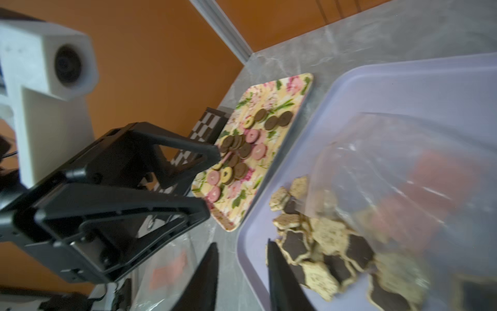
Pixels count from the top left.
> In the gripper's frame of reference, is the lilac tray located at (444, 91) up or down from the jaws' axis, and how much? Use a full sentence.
The up/down move of the end effector in its own frame that lines it up with the lilac tray located at (444, 91) is 6.1 centimeters up.
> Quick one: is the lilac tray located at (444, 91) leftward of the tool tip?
No
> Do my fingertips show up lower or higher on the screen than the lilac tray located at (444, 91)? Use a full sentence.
The fingertips are lower in the photo.
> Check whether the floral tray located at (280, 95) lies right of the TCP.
Yes
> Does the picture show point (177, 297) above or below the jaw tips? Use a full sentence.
Point (177, 297) appears below the jaw tips in the picture.
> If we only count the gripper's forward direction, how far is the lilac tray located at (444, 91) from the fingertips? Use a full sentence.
Measured along the approach axis, the fingertips are short of the lilac tray located at (444, 91) by 11.8 centimeters.
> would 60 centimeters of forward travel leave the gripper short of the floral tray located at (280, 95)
No
